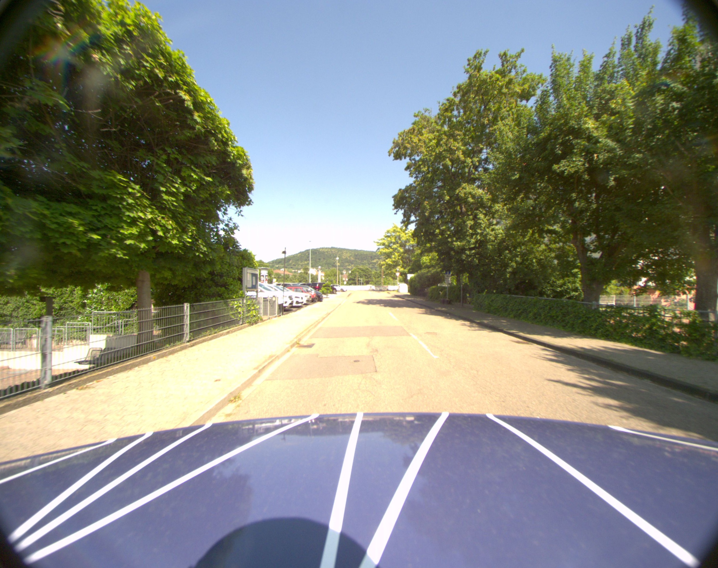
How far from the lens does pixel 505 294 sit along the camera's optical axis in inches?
573

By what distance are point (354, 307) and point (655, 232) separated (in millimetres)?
14982

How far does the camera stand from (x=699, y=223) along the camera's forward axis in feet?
18.8

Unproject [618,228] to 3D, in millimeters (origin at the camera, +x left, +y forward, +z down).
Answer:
(-6660, 6498, -1492)

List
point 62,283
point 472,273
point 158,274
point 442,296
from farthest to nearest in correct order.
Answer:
1. point 442,296
2. point 472,273
3. point 158,274
4. point 62,283

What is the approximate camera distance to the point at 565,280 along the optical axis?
882cm

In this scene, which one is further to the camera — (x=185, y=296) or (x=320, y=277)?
(x=320, y=277)

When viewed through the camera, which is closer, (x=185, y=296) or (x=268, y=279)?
(x=185, y=296)

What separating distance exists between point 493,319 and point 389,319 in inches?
222

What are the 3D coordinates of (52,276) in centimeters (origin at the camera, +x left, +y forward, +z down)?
(528, 432, -17)

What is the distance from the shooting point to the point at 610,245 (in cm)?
818

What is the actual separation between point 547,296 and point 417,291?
59.6 ft

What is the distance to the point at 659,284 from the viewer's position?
8.35 meters

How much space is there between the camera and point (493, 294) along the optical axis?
15.0 m

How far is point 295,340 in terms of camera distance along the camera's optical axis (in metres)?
7.46

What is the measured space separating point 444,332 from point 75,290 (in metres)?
11.6

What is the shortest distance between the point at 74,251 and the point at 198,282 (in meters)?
3.01

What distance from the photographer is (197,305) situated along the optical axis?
7.86 meters

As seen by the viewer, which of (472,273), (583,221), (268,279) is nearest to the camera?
(583,221)

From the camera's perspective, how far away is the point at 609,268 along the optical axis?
8.57m

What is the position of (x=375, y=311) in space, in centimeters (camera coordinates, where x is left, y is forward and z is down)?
(-119, 2026, 194)

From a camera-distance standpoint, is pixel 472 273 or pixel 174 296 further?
pixel 472 273

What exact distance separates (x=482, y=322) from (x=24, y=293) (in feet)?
50.5
